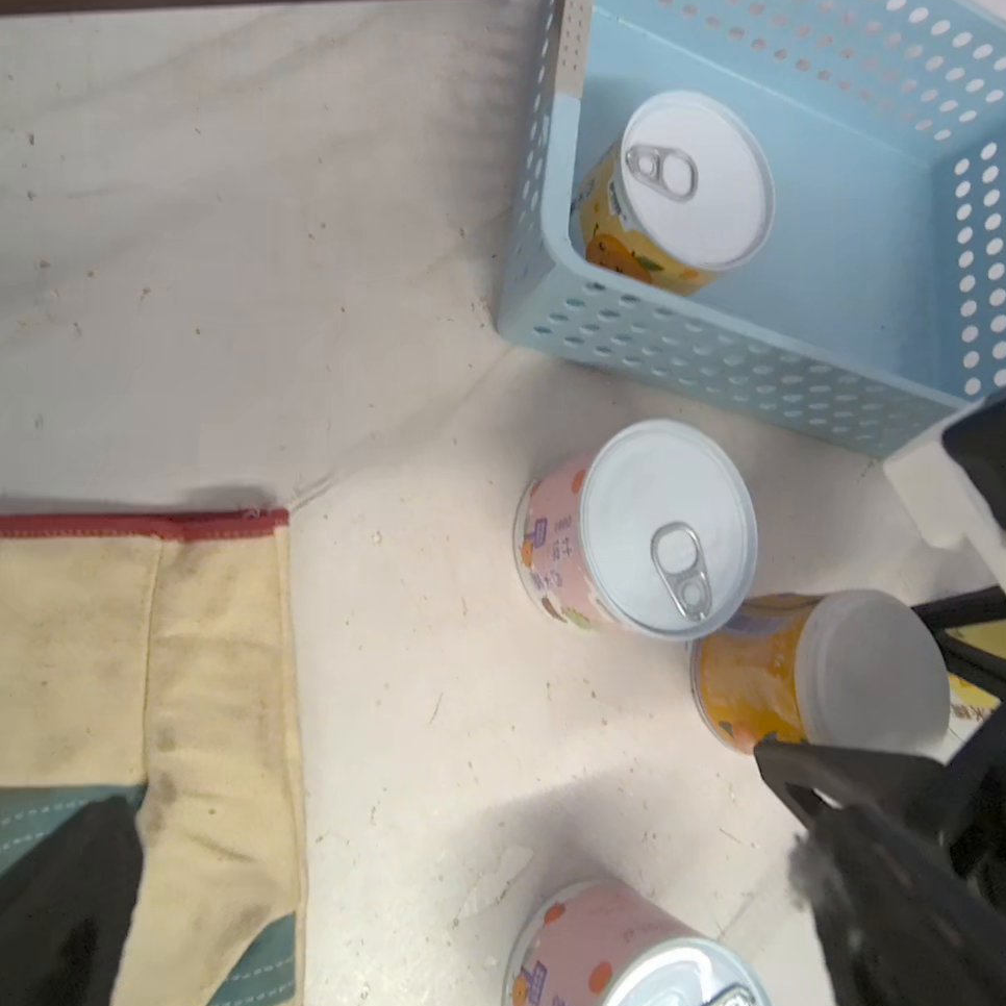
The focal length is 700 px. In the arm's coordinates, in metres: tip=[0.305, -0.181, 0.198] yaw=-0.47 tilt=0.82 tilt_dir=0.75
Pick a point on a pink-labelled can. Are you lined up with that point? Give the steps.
Pink-labelled can: pixel (628, 995)
Going straight down, the gripper lands at: (317, 736)
Offset right in the picture ≈ 0.091 m
Offset up in the picture ≈ -0.069 m
Picture right, in the arm's axes = (cos(yaw), sin(yaw)) = (cos(-0.47), sin(-0.47)) = (0.892, -0.453)
Picture up, in the arm's axes = (-sin(yaw), cos(yaw)) = (0.453, 0.892)
Move = offset right · picture right + offset up · picture up = 0.091 · (0.892, -0.453) + (-0.069) · (0.453, 0.892) = (0.050, -0.103) m
New position = tip + move = (0.305, -0.181) + (0.050, -0.103) = (0.355, -0.284) m
Distance to move = √(0.050² + (-0.103)²) = 0.114 m
Lined up (within 0.02 m)? 0.114 ≥ 0.02, so no
